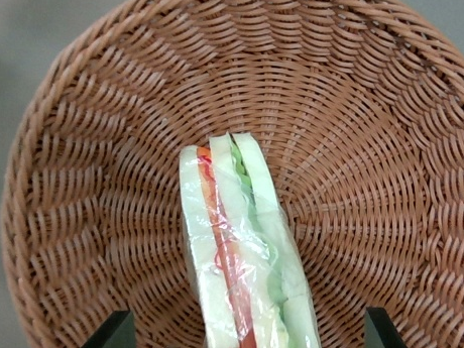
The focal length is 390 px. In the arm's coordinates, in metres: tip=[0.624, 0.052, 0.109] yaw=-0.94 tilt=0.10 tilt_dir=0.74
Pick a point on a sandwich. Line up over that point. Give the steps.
Sandwich: pixel (248, 276)
Going straight down, the gripper lands at: (249, 287)
Offset right in the image ≈ 0.000 m
Offset up in the image ≈ 0.003 m
Image right, in the arm's axes = (cos(yaw), sin(yaw)) = (cos(-0.94), sin(-0.94)) = (0.590, -0.808)
Image up, in the arm's axes = (-sin(yaw), cos(yaw)) = (0.808, 0.590)
Move = offset right * image right + offset up * image up = 0.000 * (0.590, -0.808) + 0.003 * (0.808, 0.590) = (0.002, 0.002) m
New position = tip + move = (0.624, 0.052) + (0.002, 0.002) = (0.626, 0.054) m
Distance to move = sqrt(0.002^2 + 0.002^2) = 0.003 m
Lined up already (within 0.02 m)? 0.003 < 0.02, so yes
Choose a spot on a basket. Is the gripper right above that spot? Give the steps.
Basket: pixel (394, 125)
Going straight down, the gripper lands at: (249, 287)
Offset right in the image ≈ 0.089 m
Offset up in the image ≈ 0.075 m
Image right, in the arm's axes = (cos(yaw), sin(yaw)) = (cos(-0.94), sin(-0.94)) = (0.590, -0.808)
Image up, in the arm's axes = (-sin(yaw), cos(yaw)) = (0.808, 0.590)
Move = offset right * image right + offset up * image up = 0.089 * (0.590, -0.808) + 0.075 * (0.808, 0.590) = (0.113, -0.028) m
New position = tip + move = (0.624, 0.052) + (0.113, -0.028) = (0.737, 0.024) m
Distance to move = sqrt(0.113^2 + (-0.028)^2) = 0.116 m
Lined up (within 0.02 m)? 0.116 >= 0.02, so no
